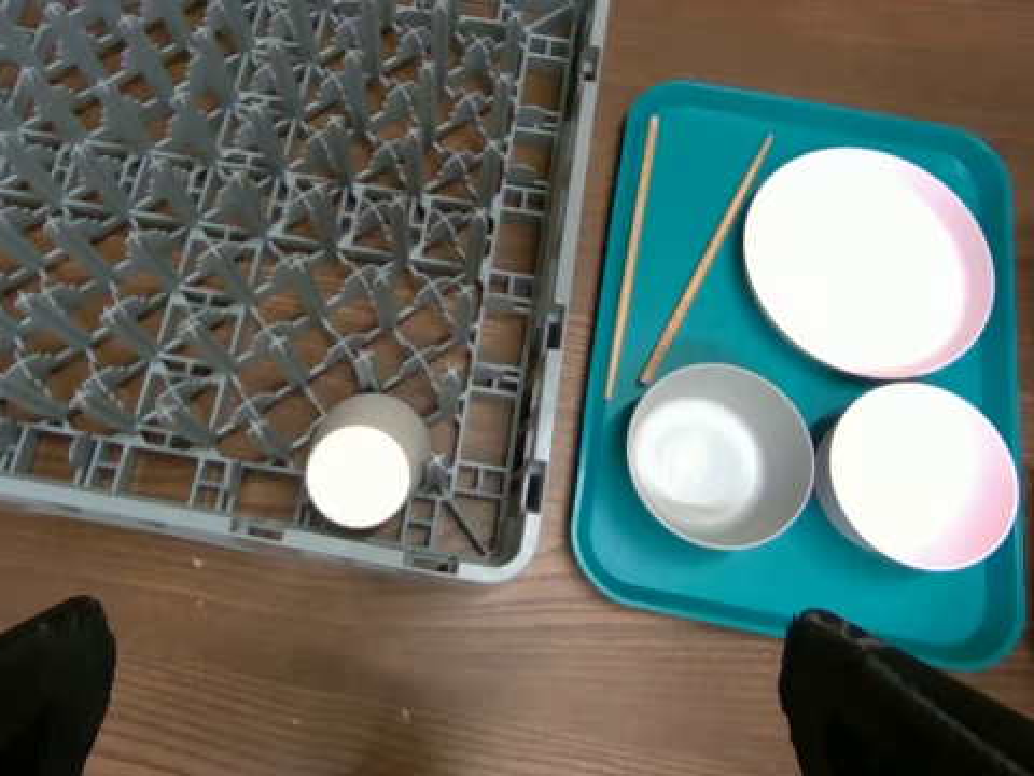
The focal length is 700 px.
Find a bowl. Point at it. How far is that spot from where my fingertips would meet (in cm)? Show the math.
Where the fingertips would meet: at (443, 638), depth ≈ 9.5 cm
Bowl: at (718, 442), depth ≈ 48.7 cm
Ahead = object depth - fingertip depth = 48.7 - 9.5 = 39.2 cm
Right of the fingertips ≈ 18.8 cm
Down from the fingertips ≈ 0.3 cm
Straight-line distance = √(ahead² + right² + down²) = √(39.2² + 18.8² + 0.3²) = 43.5 cm
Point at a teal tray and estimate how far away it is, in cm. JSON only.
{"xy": [948, 615], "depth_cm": 46.7}
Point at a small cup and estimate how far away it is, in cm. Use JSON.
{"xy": [369, 453], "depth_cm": 37.3}
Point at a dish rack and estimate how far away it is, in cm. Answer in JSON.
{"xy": [201, 216], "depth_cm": 51.3}
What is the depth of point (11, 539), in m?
0.466
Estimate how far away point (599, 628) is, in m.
0.460
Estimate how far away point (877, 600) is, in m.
0.468
